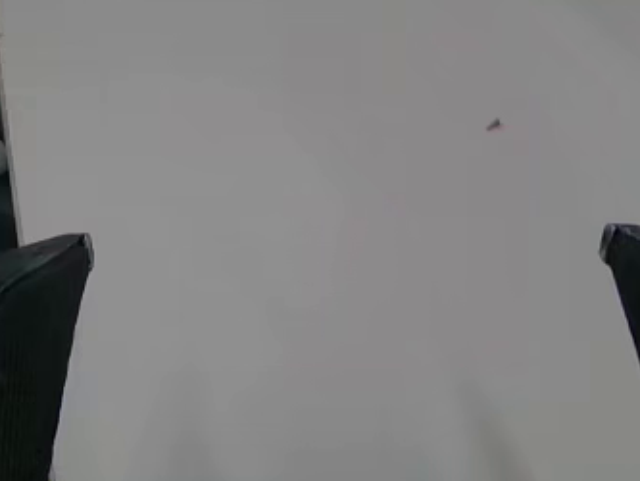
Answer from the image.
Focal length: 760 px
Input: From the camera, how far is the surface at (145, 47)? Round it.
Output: 10 in
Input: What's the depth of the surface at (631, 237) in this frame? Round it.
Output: 4 in
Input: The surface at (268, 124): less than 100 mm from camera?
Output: no
